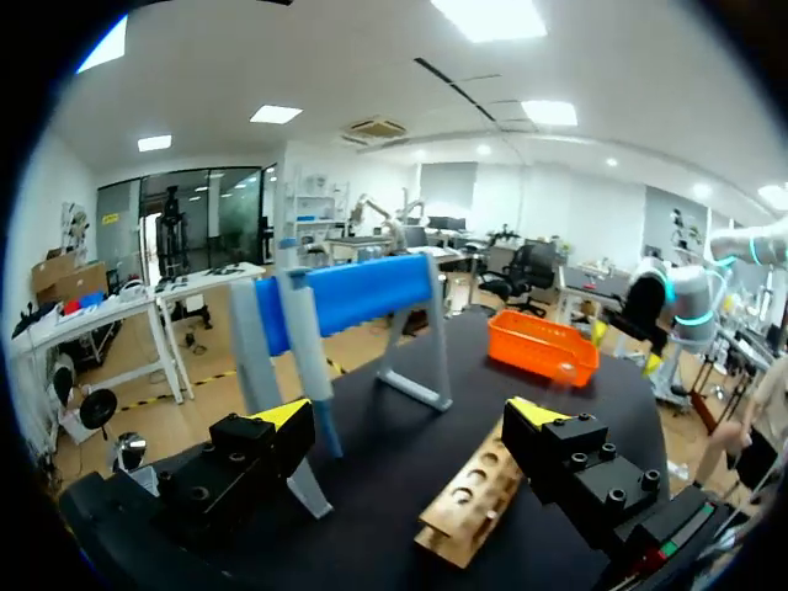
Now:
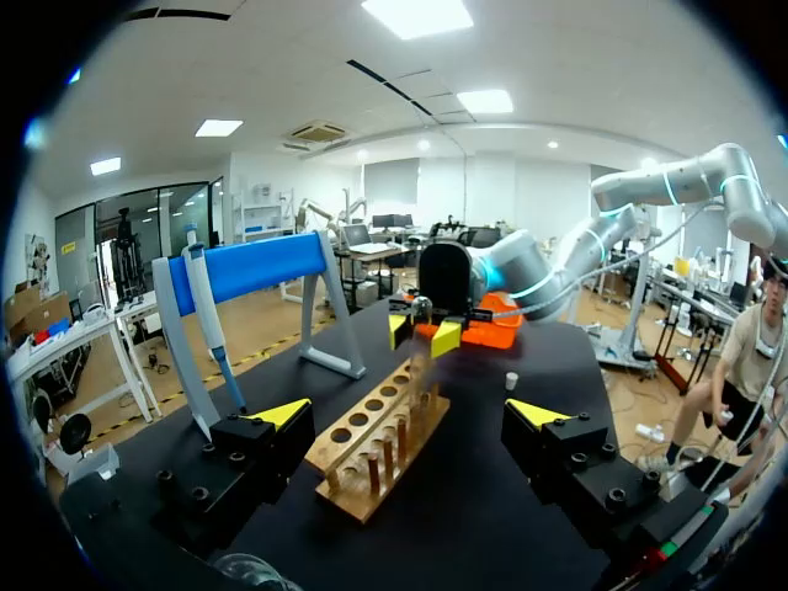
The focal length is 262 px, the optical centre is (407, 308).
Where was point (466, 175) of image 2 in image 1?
[522, 184]
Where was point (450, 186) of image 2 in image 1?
[505, 194]
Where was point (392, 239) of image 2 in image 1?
[444, 242]
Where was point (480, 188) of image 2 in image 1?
[537, 200]
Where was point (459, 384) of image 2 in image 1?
hidden
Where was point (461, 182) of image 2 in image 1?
[517, 191]
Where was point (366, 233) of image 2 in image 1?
[423, 235]
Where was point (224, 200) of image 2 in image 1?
[277, 186]
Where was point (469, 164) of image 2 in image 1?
[526, 174]
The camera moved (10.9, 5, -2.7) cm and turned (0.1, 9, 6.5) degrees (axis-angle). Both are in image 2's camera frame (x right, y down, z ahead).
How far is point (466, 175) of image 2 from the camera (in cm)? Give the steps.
In image 1: (522, 184)
Lens distortion: too large to triangulate
Depth ≈ 490.3 cm
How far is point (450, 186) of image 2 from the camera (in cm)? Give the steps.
In image 1: (505, 194)
Lens distortion: too large to triangulate
Depth ≈ 513.8 cm
